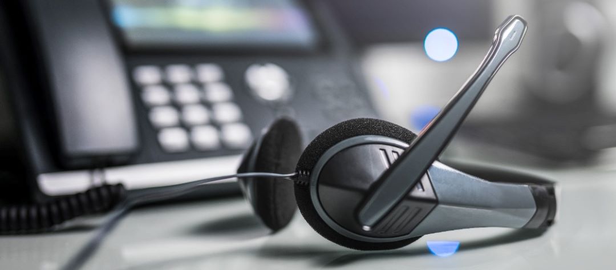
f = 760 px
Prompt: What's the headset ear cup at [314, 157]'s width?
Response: The width of the headset ear cup at [314, 157] is 64 millimeters.

